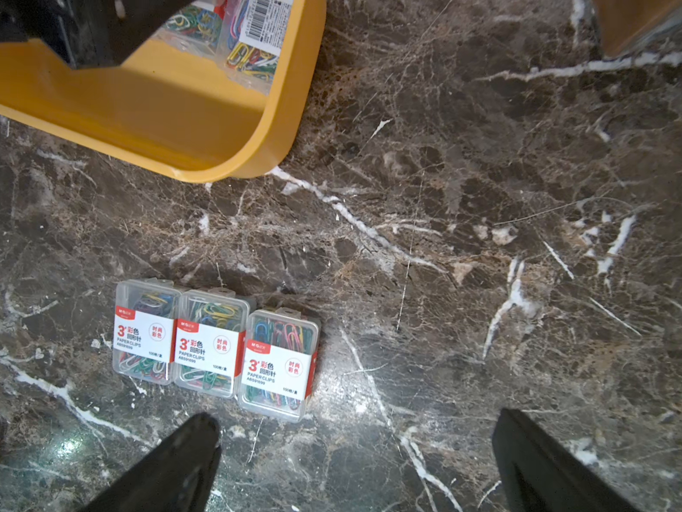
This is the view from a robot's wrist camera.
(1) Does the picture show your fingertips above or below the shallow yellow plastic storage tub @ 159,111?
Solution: below
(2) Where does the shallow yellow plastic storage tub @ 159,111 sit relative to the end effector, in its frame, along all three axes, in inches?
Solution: left: 6.0 in, up: 3.3 in, forward: 7.2 in
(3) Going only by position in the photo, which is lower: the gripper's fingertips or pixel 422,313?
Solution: the gripper's fingertips
